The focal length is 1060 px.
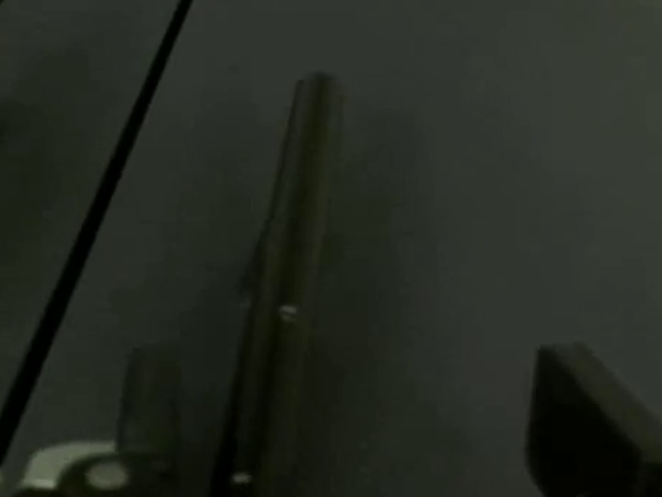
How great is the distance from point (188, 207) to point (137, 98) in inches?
1.69

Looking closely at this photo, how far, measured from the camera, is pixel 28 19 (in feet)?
0.875

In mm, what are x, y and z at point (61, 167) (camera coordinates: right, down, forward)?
(-58, -17, 225)

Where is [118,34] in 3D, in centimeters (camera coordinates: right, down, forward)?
(-5.6, -5.6, 27.5)

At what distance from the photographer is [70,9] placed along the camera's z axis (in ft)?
0.909

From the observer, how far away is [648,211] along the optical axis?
0.291 meters

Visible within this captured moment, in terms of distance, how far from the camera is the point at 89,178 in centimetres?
22.5

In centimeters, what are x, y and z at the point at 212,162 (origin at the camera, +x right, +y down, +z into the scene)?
(-2.7, -2.0, 24.3)

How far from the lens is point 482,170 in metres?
0.282

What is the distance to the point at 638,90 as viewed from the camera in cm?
35.2

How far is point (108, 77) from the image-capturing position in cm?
25.8

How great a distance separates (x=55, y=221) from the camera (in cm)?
21.0

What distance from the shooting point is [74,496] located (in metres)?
0.118
